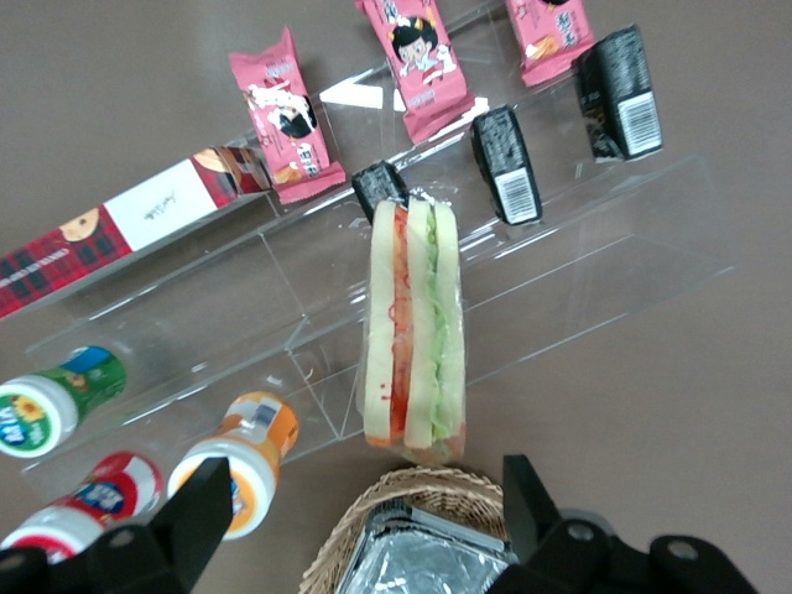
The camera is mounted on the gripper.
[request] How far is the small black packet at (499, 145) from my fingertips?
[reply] Approximately 21.3 centimetres
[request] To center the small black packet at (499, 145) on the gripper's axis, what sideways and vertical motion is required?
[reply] 6.9 centimetres to the right, 12.8 centimetres up
